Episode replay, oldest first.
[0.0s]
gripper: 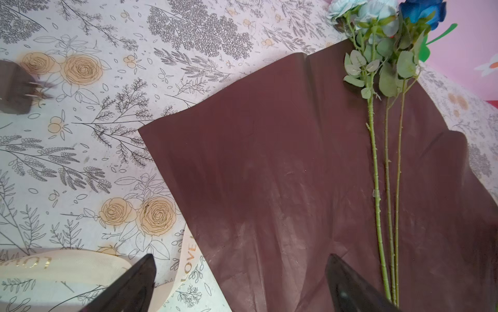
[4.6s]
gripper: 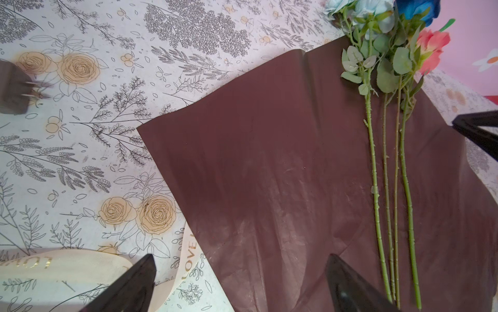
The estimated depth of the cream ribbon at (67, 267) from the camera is 6.3 inches.
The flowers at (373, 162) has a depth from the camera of 11.6 inches.
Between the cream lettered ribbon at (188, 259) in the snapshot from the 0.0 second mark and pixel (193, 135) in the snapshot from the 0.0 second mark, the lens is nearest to the cream lettered ribbon at (188, 259) in the snapshot from the 0.0 second mark.
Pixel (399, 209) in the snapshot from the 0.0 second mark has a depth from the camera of 11.5 inches.
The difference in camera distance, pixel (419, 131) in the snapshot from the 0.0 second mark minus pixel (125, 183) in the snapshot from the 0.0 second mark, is 6.5 inches.
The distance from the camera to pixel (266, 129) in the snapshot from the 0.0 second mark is 10.0 inches.
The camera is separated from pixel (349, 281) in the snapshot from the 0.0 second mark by 2.9 inches.
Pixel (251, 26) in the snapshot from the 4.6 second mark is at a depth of 11.5 inches.
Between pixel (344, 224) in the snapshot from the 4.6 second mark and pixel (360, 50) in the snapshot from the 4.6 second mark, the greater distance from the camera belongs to pixel (360, 50) in the snapshot from the 4.6 second mark.
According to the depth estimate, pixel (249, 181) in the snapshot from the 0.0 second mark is 9.0 inches from the camera.
